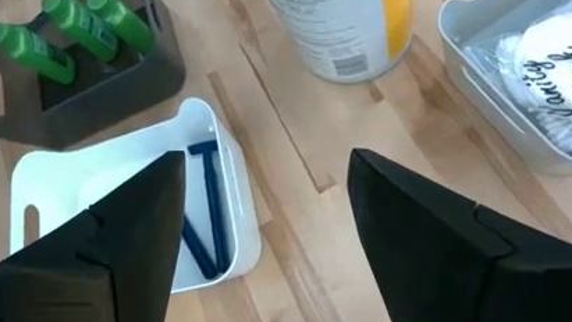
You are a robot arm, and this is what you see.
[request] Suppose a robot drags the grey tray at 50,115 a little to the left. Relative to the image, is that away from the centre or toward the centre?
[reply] Away from the centre
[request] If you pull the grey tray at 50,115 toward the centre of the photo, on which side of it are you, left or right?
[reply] Right
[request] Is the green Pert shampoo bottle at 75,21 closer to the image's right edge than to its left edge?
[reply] No
